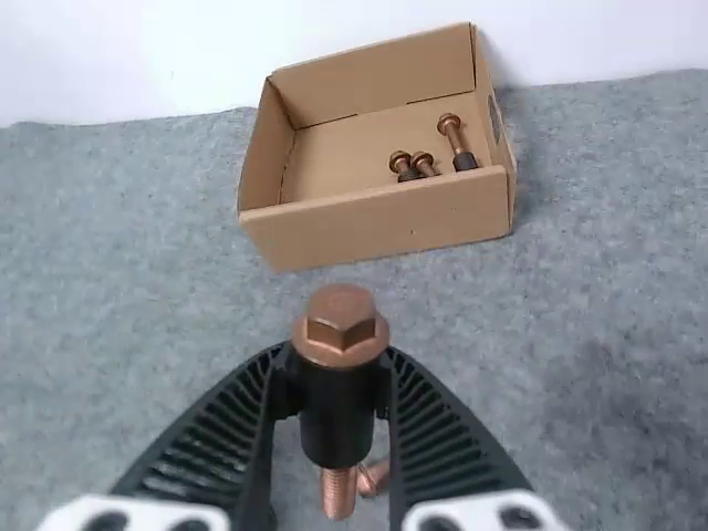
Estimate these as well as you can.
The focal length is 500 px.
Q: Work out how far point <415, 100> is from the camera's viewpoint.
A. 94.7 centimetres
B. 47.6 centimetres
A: B.
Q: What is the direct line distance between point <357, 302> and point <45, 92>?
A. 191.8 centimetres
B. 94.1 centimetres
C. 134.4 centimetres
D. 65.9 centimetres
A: D.
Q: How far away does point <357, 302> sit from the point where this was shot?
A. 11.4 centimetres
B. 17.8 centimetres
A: A.
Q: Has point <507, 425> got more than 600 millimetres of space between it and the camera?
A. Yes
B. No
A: B.
